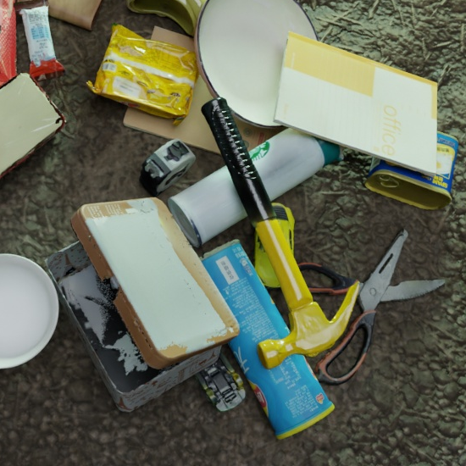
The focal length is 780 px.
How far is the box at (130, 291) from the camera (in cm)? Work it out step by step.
Edge pixels: (85, 204), (186, 380)
Real size across the view ≈ 20.8 cm
Size in the image = √((186 - 85)² + (380 - 204)²) = 203 px
Depth = focal length × real size / size in the image = 780 × 20.8 / 203 = 79.9 cm
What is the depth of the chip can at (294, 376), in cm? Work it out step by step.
Edge pixels: (215, 248), (309, 427)
Real size across the view ≈ 22.4 cm
Size in the image = √((309 - 215)² + (427 - 248)²) = 202 px
Depth = focal length × real size / size in the image = 780 × 22.4 / 202 = 86.5 cm
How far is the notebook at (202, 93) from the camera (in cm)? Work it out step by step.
Edge pixels: (154, 27), (279, 130)
Real size across the view ≈ 20.7 cm
Size in the image = √((279 - 154)² + (130 - 27)²) = 162 px
Depth = focal length × real size / size in the image = 780 × 20.7 / 162 = 99.7 cm
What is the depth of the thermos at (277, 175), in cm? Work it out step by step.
Edge pixels: (186, 237), (336, 144)
Real size across the view ≈ 20.9 cm
Size in the image = √((336 - 186)² + (237 - 144)²) = 176 px
Depth = focal length × real size / size in the image = 780 × 20.9 / 176 = 92.6 cm
